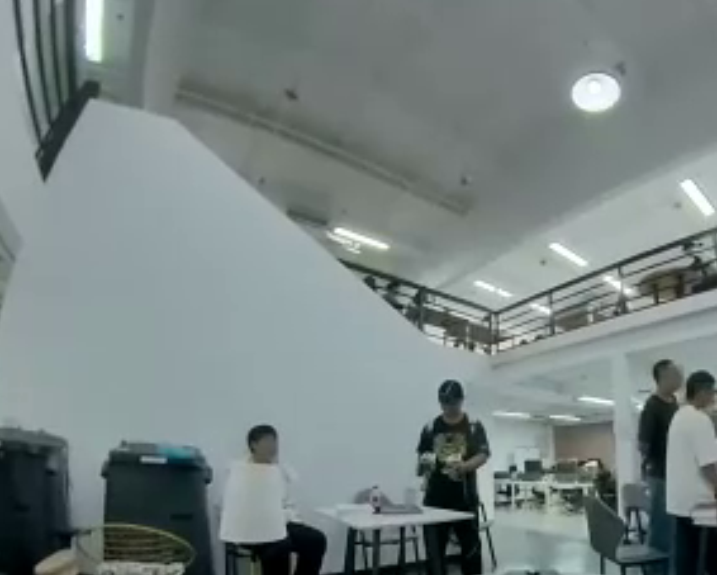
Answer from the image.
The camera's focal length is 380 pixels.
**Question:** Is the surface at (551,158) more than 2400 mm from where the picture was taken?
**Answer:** yes

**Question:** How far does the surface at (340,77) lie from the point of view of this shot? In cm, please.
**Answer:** 571.8 cm

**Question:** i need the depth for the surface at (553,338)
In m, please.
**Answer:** 4.716 m

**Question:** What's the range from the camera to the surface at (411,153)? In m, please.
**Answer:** 6.813 m

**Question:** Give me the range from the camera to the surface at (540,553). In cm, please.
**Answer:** 310.0 cm

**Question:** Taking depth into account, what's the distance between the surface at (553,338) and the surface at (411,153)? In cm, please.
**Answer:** 402.5 cm

